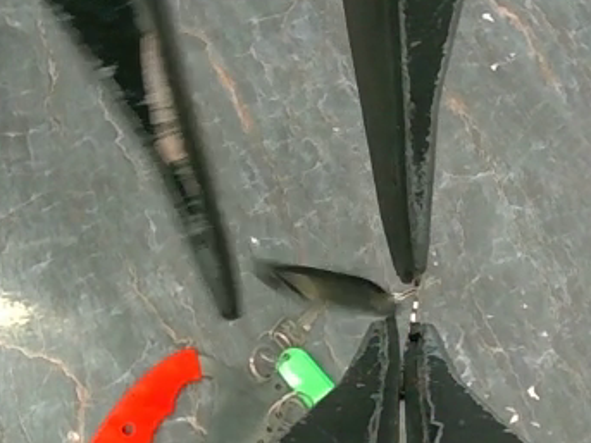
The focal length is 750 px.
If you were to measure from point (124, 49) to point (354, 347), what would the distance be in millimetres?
400

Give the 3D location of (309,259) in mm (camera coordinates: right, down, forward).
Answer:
(12, 26, 513)

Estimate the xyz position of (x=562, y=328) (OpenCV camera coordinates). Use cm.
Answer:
(20.4, 8.2, 54.3)

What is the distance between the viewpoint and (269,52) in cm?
55.7

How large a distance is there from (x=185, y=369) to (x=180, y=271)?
0.063 metres

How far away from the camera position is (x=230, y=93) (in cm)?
53.9

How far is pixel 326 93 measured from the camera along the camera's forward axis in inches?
21.99

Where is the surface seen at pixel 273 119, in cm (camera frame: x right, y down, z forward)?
(-1.3, -7.1, 54.0)

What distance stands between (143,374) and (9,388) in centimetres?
7.2

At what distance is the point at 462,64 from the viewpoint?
598 mm

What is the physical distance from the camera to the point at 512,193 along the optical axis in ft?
1.872

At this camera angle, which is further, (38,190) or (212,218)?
(38,190)

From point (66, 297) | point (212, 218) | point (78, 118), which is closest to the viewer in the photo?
point (212, 218)

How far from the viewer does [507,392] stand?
515 mm

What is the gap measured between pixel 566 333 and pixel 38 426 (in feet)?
1.194

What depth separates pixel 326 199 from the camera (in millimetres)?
530

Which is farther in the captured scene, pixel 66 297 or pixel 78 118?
pixel 78 118

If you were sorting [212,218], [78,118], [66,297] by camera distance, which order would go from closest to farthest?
[212,218], [66,297], [78,118]

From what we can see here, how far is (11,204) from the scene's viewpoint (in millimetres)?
479

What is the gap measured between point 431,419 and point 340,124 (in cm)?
47.1

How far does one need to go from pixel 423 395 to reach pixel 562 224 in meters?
0.513

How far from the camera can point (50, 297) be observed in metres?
0.466

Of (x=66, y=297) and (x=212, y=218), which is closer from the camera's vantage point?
(x=212, y=218)
